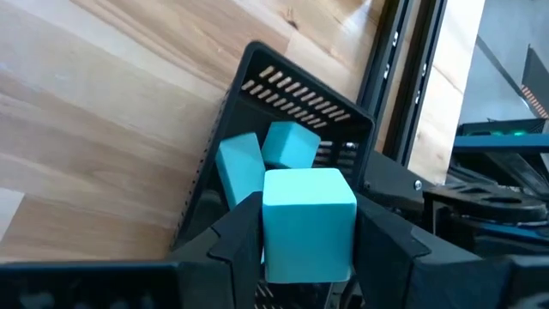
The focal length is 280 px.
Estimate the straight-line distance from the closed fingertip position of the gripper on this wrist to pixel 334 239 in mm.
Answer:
23

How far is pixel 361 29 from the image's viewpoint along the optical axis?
0.277 metres

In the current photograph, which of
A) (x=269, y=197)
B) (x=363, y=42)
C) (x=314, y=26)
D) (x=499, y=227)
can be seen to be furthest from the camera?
(x=363, y=42)

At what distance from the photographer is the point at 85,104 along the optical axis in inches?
6.25

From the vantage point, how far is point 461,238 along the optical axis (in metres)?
0.134

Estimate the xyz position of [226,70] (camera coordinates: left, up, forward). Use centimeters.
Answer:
(3.9, 6.2, 20.3)

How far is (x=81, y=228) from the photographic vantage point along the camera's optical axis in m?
0.159

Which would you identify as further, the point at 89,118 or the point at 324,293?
the point at 324,293

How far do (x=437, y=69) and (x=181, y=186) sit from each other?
0.341 meters

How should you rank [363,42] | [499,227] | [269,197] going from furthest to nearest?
[363,42]
[499,227]
[269,197]

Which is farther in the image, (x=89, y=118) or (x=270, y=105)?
(x=270, y=105)

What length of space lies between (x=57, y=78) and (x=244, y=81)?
0.348ft

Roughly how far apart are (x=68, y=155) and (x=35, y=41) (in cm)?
6.2

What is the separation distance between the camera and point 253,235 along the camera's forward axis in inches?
3.20

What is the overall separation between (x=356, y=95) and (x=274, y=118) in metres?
0.100

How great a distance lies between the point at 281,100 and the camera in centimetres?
20.4

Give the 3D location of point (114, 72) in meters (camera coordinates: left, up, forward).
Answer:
(0.100, 0.050, 0.166)

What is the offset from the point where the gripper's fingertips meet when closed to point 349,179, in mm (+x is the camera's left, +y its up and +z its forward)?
(-41, 1, 98)

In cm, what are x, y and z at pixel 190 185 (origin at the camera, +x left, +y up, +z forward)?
(6.2, -2.1, 19.2)

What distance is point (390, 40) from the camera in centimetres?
27.2

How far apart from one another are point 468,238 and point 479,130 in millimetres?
2205

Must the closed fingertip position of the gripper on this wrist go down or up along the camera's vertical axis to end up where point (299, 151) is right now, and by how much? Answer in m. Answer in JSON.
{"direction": "up", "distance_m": 0.022}

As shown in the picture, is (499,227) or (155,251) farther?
(155,251)

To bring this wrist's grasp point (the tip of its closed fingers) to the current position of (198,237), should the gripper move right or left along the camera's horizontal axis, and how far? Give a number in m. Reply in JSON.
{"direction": "left", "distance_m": 0.031}

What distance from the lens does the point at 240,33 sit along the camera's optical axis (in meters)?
0.207

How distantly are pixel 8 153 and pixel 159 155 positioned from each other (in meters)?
0.073

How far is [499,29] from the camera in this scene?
243.4 centimetres
